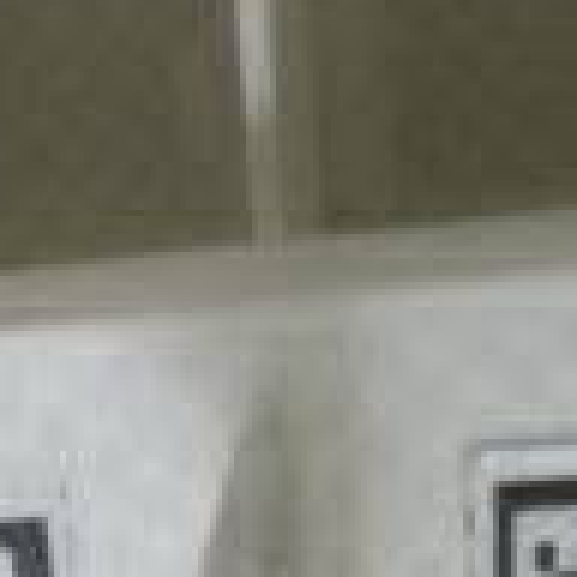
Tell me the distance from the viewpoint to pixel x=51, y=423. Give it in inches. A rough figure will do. The depth is 5 in.
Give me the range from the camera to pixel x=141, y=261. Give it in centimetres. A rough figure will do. Somewhere near 12 cm.
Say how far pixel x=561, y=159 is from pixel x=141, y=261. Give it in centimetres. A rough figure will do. Somewhere around 7 cm.
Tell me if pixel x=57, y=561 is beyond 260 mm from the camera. No.
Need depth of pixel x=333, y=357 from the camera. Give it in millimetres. Around 113 mm.
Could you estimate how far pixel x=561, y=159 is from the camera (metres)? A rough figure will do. Around 0.16 m.
